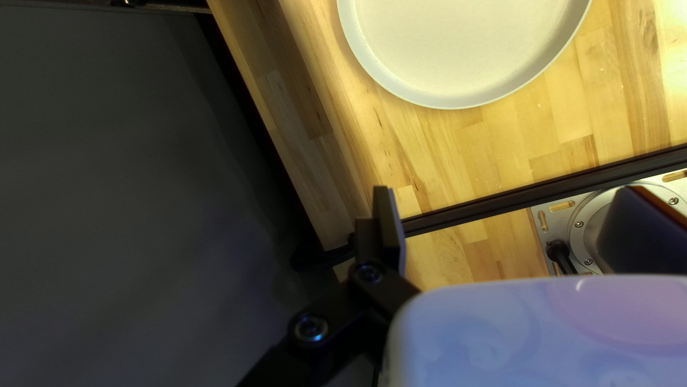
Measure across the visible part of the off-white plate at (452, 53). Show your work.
Real size ~ 21.4 cm
Opposite edges: (354, 54), (558, 54)
Size in the image = 558 - 354 = 204 px
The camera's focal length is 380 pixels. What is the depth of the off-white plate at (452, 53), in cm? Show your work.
Depth = focal length * real size / size in the image = 380 * 21.4 / 204 = 39.9 cm
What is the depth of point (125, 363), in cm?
34.8
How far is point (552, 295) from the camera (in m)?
0.07
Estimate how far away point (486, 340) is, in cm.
6.6
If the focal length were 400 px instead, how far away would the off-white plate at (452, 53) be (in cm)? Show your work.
Depth = focal length * real size / size in the image = 400 * 21.4 / 204 = 42.0 cm
